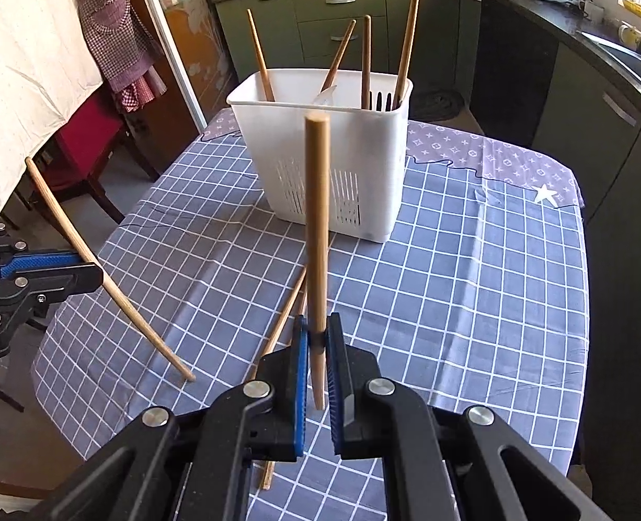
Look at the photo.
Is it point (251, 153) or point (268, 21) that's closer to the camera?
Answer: point (251, 153)
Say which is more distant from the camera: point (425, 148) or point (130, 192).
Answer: point (130, 192)
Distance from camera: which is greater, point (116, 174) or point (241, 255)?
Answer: point (116, 174)
